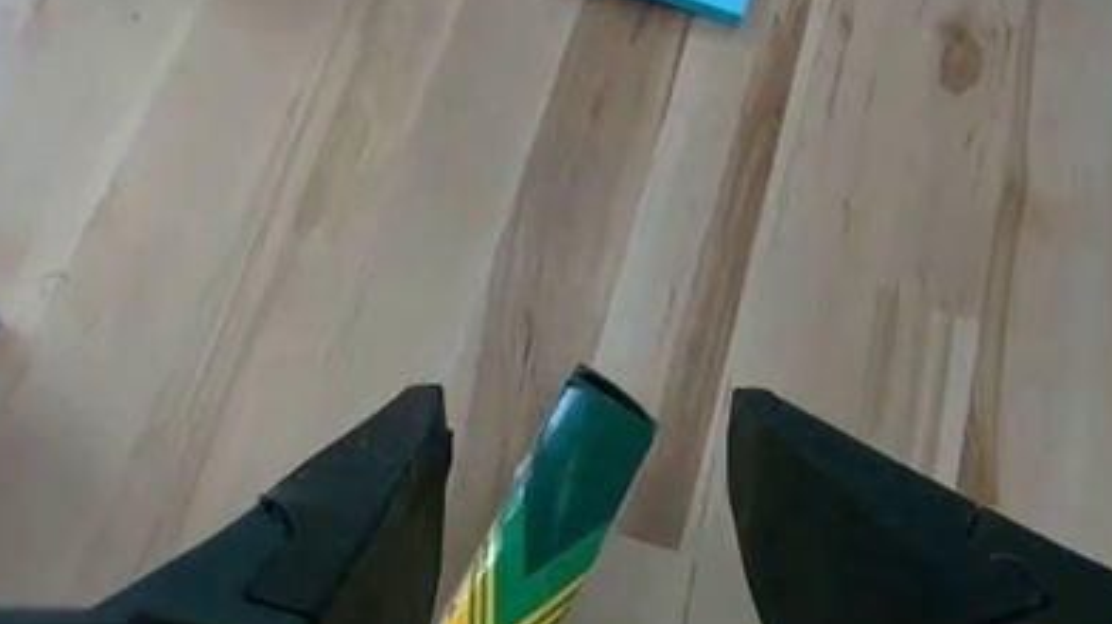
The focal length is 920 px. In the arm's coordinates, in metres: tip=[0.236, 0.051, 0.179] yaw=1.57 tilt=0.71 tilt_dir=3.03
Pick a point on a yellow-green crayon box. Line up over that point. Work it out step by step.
Yellow-green crayon box: at (529, 565)
Going straight down, the gripper lands at: (513, 532)
Offset right in the image ≈ 0.004 m
Offset up in the image ≈ -0.008 m
Image right, in the arm's axes = (cos(yaw), sin(yaw)) = (cos(1.57), sin(1.57)) = (0.001, 1.000)
Image up, in the arm's axes = (-sin(yaw), cos(yaw)) = (-1.000, 0.001)
Move = offset right × image right + offset up × image up = 0.004 × (0.001, 1.000) + (-0.008) × (-1.000, 0.001) = (0.008, 0.004) m
New position = tip + move = (0.236, 0.051) + (0.008, 0.004) = (0.244, 0.055) m
Distance to move = √(0.008² + 0.004²) = 0.009 m
Lined up before moving (within 0.02 m)? 0.009 < 0.02, so yes
